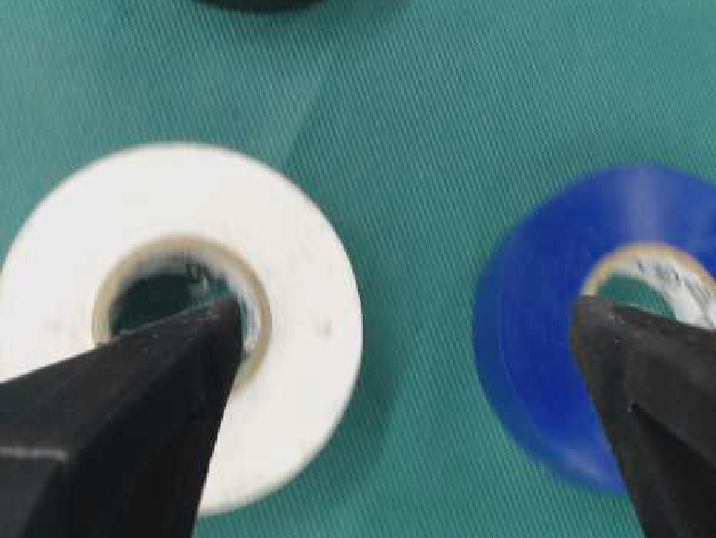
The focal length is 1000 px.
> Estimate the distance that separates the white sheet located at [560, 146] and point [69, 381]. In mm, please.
No white sheet in view, so I can't say.
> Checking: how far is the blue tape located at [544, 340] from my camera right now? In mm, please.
Somewhere near 221 millimetres.
